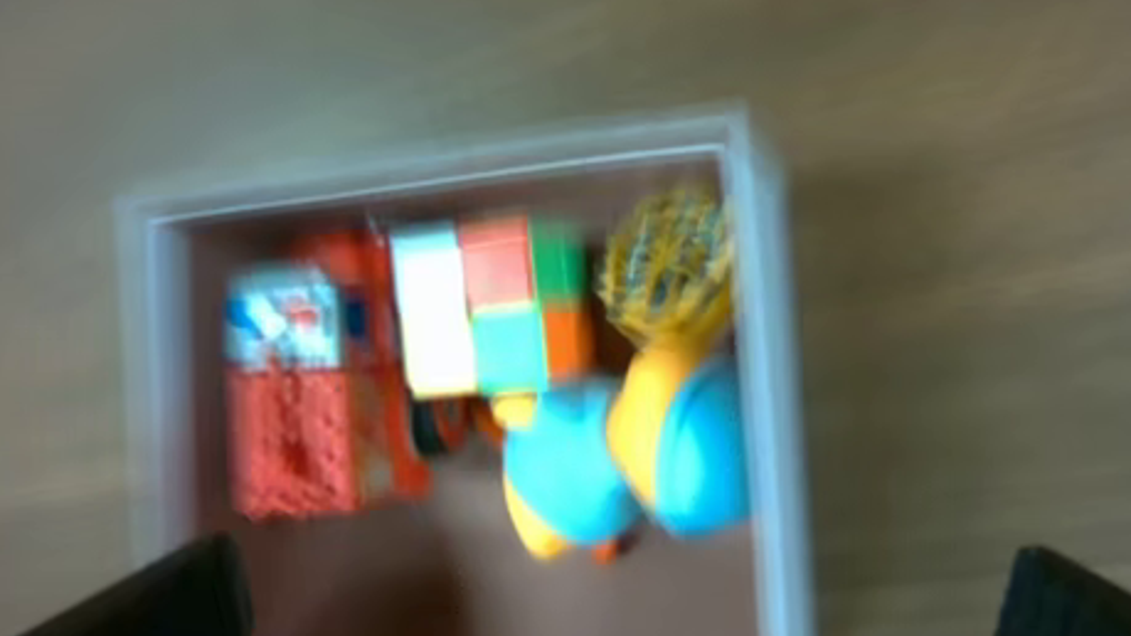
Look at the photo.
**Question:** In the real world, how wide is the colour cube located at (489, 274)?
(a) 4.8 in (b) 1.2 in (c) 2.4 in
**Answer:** (c)

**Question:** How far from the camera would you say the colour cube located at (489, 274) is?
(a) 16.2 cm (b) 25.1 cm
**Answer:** (b)

